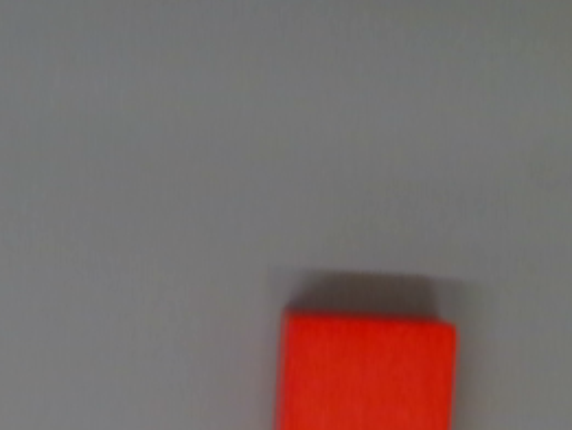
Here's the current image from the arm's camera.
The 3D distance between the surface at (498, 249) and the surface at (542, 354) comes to 3.2 cm.
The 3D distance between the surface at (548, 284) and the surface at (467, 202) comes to 3.2 cm.
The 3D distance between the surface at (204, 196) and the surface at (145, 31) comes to 4.7 cm.
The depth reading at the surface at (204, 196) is 36.8 cm.
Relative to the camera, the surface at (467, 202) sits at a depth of 37.5 cm.
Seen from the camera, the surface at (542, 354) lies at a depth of 37.8 cm.
